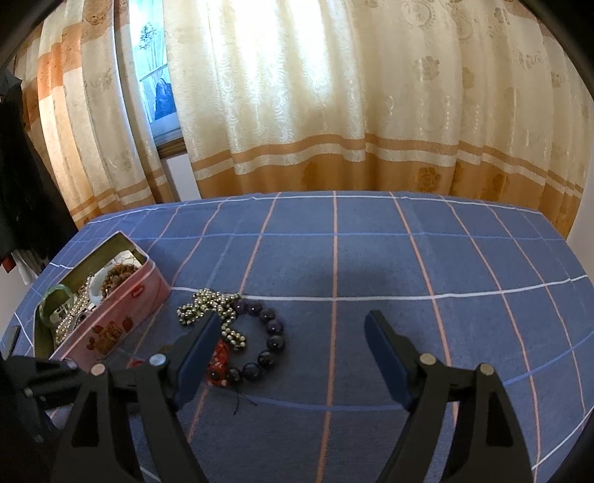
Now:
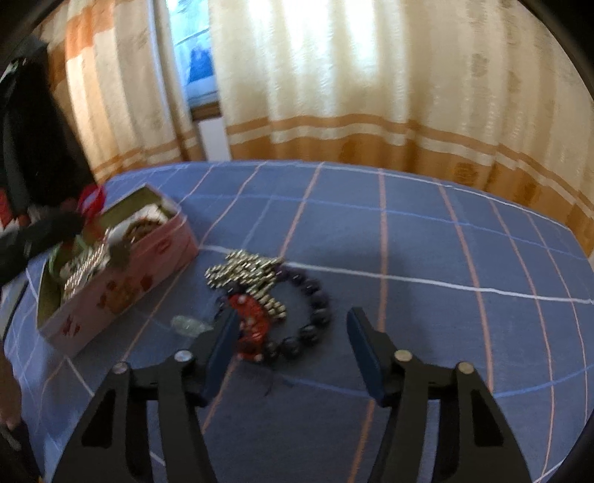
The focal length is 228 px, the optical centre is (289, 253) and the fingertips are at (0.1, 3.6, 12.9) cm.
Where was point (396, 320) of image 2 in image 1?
[348, 339]
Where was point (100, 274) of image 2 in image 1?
[86, 319]
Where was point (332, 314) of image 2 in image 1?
[286, 339]
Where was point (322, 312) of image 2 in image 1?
[276, 339]
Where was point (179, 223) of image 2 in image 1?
[150, 268]
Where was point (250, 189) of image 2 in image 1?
[213, 227]
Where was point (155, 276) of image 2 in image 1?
[134, 318]
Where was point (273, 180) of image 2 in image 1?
[234, 216]
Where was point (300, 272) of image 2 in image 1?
[257, 304]
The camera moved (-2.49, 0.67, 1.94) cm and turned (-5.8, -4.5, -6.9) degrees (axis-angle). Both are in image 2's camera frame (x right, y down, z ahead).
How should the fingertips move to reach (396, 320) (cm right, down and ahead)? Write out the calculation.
Match in image 1: (348, 339)
Lens distortion: too large to triangulate
Depth by eye ≈ 14.2 cm
Right of the camera ≈ 7.5 cm
Down from the camera ≈ 4.7 cm
Offset = (right, down, depth) - fingertips = (7.5, 4.7, 14.2) - (0.1, 3.6, 12.9) = (7.4, 1.1, 1.3) cm
Between the fingers? no
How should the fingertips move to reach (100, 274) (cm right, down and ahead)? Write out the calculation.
Match in image 1: (86, 319)
Lens distortion: too large to triangulate
Depth by eye ≈ 14.0 cm
Right of the camera ≈ -15.7 cm
Down from the camera ≈ 1.7 cm
Offset = (right, down, depth) - fingertips = (-15.7, 1.7, 14.0) - (0.1, 3.6, 12.9) = (-15.8, -1.9, 1.1) cm
Between the fingers? no
